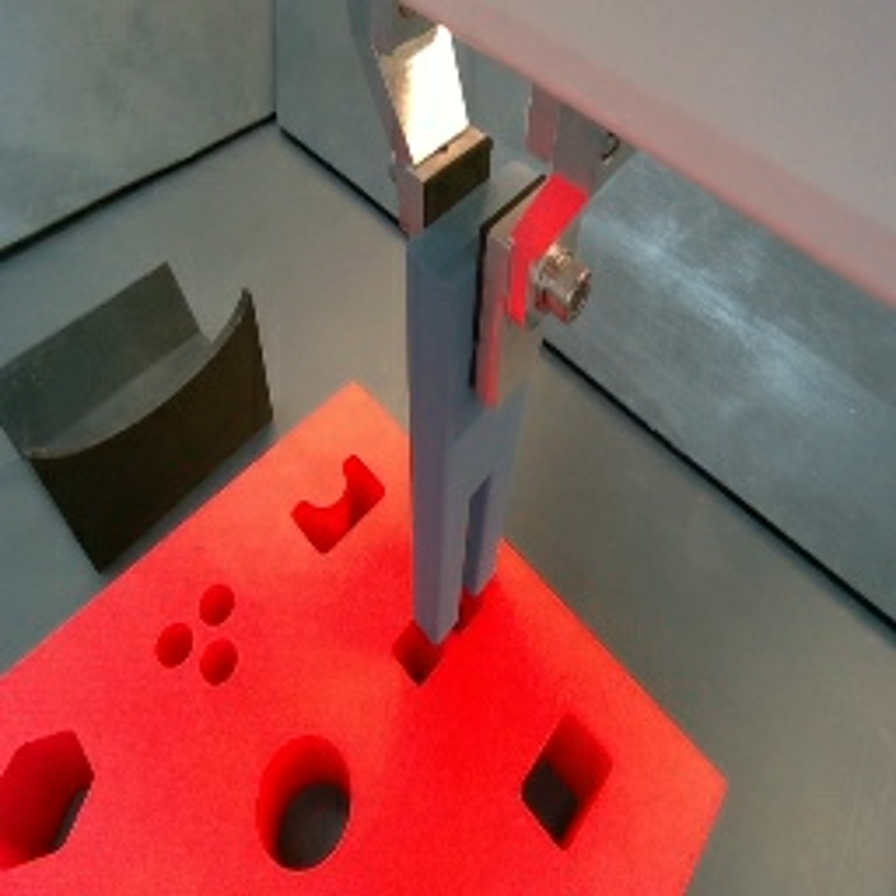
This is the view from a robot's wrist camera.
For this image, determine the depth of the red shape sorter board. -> about 0.217 metres
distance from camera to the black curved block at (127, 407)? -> about 0.341 metres
